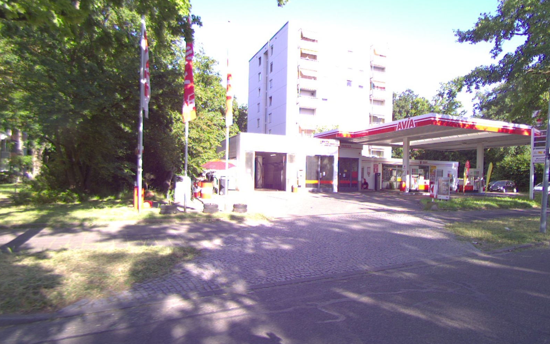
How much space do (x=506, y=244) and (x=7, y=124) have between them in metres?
16.8

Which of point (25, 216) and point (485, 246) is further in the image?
point (25, 216)

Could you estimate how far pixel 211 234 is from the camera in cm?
899

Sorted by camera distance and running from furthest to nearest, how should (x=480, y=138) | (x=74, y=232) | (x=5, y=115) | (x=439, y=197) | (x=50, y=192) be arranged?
(x=480, y=138), (x=439, y=197), (x=50, y=192), (x=5, y=115), (x=74, y=232)

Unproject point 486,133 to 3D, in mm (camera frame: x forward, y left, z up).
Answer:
(27844, -17640, 3094)

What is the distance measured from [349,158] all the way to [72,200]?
23589mm

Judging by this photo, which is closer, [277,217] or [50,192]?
[277,217]

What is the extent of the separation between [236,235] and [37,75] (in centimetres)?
887

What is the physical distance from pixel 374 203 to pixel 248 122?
5302 centimetres

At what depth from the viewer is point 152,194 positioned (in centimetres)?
1759

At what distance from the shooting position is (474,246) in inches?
328

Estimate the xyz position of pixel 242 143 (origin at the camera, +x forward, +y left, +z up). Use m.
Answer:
(26.47, 2.46, 2.07)

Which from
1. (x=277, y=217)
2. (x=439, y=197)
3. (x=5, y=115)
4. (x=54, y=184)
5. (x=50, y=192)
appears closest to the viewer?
(x=277, y=217)

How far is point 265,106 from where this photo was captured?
59619mm

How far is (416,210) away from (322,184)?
51.0 ft

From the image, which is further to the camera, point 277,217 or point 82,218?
point 277,217

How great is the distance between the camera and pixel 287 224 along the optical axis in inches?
433

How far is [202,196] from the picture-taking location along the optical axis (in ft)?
61.0

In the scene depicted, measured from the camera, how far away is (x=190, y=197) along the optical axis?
59.1 ft

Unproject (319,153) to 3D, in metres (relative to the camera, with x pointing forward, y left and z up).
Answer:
(28.95, -3.82, 1.49)

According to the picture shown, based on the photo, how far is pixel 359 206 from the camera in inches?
657

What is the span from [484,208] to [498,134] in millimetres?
13145

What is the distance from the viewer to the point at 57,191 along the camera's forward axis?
1700 centimetres
